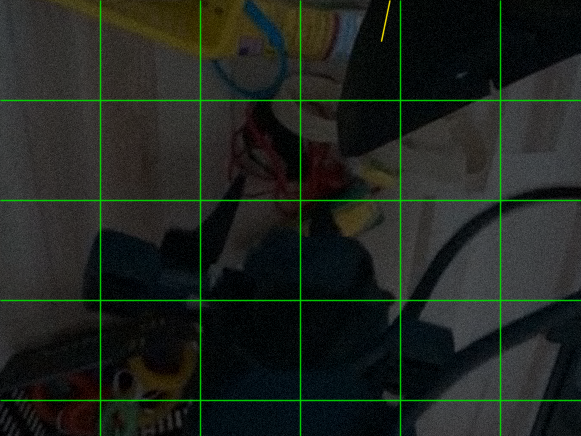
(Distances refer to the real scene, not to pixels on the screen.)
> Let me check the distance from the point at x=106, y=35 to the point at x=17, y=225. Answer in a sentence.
The 3D distance between the point at x=106, y=35 and the point at x=17, y=225 comes to 13.2 centimeters.
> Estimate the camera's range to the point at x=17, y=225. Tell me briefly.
The point at x=17, y=225 is at a depth of 32.7 centimeters.
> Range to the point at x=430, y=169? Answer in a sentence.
The picture puts the point at x=430, y=169 at a depth of 36.4 centimeters.
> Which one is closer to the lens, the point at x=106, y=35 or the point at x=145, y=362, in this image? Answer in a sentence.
Looking at the point at x=106, y=35 and the point at x=145, y=362, the camera sits closer to the point at x=106, y=35.
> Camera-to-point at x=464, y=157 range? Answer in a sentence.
The point at x=464, y=157 lies at roughly 38.5 centimeters from the camera.
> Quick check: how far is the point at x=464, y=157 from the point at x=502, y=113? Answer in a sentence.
The estimated distance from the point at x=502, y=113 to the point at x=464, y=157 is 3.5 centimeters.
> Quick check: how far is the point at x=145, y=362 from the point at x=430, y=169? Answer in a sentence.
Measured in 3D, the distance from the point at x=145, y=362 to the point at x=430, y=169 is 22.9 centimeters.
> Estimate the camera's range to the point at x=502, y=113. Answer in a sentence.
The estimated depth of the point at x=502, y=113 from the camera is 38.1 centimeters.
